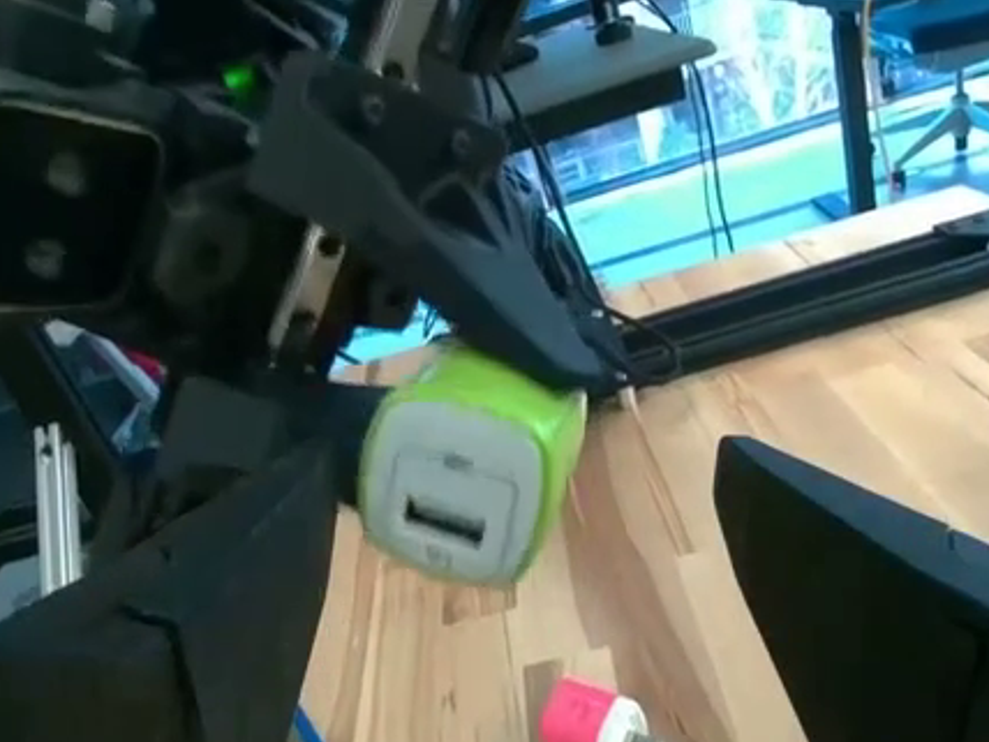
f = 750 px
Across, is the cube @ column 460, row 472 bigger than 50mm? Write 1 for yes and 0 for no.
0

